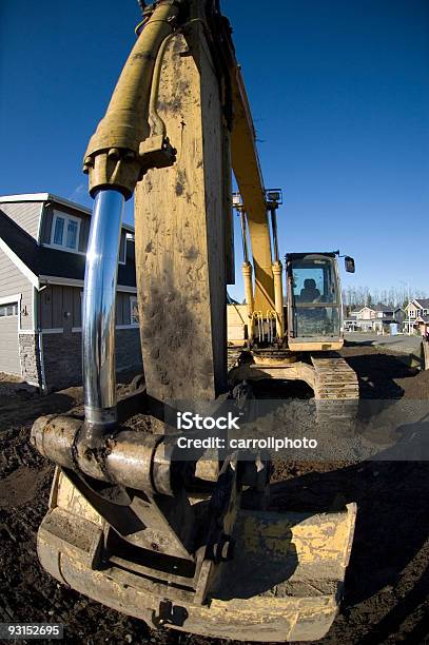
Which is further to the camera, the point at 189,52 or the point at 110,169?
the point at 189,52

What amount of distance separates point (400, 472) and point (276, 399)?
343cm

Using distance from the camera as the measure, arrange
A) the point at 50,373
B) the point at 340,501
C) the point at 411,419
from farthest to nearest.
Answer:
the point at 50,373
the point at 411,419
the point at 340,501

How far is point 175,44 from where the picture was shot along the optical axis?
7.32 feet

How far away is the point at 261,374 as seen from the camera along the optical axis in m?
6.48

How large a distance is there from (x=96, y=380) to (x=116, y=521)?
0.90 metres

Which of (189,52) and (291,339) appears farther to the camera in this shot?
(291,339)

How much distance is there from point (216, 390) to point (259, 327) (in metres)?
5.26

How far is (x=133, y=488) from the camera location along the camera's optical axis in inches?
53.8

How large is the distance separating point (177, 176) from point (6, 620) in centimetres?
297

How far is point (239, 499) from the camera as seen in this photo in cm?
231

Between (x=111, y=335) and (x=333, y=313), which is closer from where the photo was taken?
(x=111, y=335)

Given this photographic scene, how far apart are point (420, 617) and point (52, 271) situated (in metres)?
11.0

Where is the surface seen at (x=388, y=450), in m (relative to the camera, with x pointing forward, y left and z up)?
(5.18, -2.45, -1.80)

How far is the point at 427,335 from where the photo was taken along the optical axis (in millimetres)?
13570

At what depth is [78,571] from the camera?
6.48 ft

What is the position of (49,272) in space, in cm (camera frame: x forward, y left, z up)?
(1062, 478, 145)

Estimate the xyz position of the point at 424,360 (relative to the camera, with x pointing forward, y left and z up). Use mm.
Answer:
(13195, -7528, -1381)

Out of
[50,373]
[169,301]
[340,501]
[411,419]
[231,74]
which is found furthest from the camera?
[50,373]

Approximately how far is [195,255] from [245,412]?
1.24 m

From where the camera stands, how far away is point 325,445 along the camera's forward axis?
17.9 ft

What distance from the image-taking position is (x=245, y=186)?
591cm

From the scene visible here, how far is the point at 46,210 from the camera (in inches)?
466
